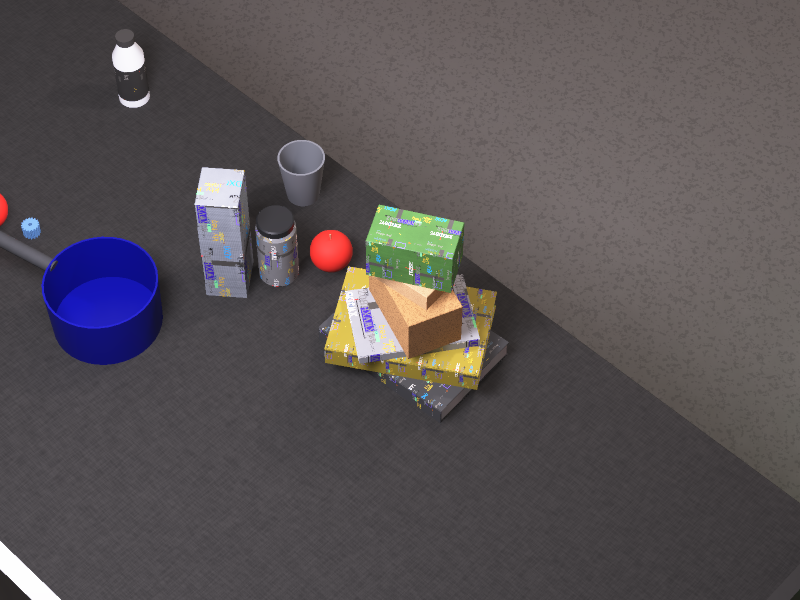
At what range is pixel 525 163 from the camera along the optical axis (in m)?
3.76

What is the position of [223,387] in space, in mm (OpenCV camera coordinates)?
(-259, 128, 2628)

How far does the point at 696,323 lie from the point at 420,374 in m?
1.08

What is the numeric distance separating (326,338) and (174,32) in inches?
60.28

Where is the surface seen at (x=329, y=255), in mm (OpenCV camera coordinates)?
(-107, -67, 2712)

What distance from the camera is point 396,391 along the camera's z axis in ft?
8.60

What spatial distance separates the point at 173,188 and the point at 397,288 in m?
0.52

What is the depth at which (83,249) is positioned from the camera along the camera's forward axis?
8.799ft

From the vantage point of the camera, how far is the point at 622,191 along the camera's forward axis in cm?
371.8

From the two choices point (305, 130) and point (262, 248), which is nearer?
point (262, 248)

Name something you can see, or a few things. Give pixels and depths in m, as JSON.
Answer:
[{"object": "gear", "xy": [31, 228], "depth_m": 2.781}]

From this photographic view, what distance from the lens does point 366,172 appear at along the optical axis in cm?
374.5

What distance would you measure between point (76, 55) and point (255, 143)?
1.215ft

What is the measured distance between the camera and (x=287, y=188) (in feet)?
9.22

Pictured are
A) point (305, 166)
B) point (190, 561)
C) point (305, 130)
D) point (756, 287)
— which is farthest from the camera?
point (305, 130)

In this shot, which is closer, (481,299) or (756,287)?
(481,299)

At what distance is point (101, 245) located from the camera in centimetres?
268.6

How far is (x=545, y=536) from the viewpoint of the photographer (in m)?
2.48
